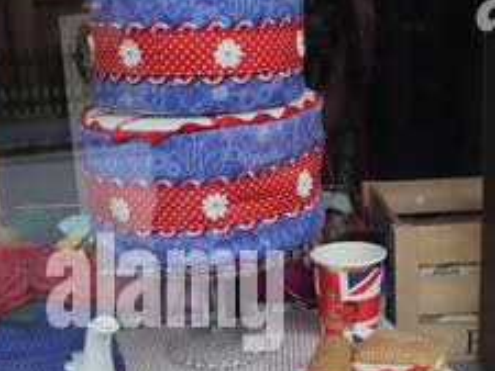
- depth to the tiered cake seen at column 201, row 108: 1.4 meters.
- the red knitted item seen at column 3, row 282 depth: 1.4 meters.
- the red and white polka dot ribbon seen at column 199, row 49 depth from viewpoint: 1.4 meters.
